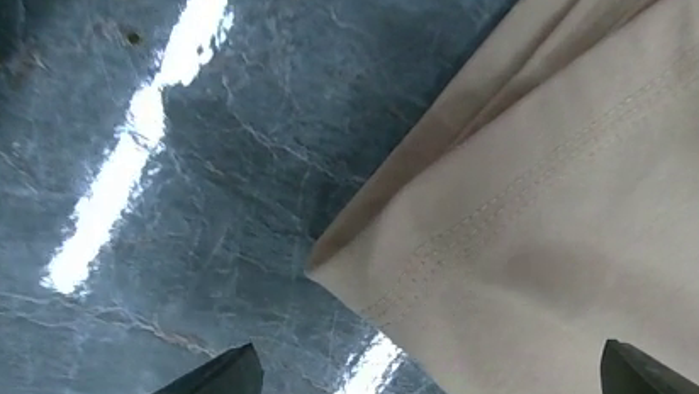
Measured against the claw, the cloth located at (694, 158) lies right.
Along the tool axis, the cloth sits beyond the tool tip by 55mm.
